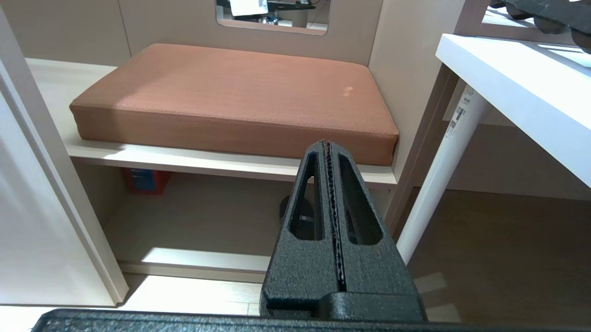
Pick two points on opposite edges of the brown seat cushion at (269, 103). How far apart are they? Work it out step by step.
True size ≈ 65.8 cm
Opposite edges: (89, 88), (389, 114)
Apparent size = √((389 − 89)² + (114 − 88)²) = 301 px
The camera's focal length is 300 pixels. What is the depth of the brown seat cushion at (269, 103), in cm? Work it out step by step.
Distance = focal length × true size ÷ apparent size = 300 × 65.8 ÷ 301 = 65.6 cm
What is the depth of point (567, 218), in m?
1.178
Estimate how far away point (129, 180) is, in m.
0.976
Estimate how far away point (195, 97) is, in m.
0.640
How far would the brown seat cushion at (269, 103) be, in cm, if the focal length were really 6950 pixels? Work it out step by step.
Distance = focal length × true size ÷ apparent size = 6950 × 65.8 ÷ 301 = 1519.3 cm
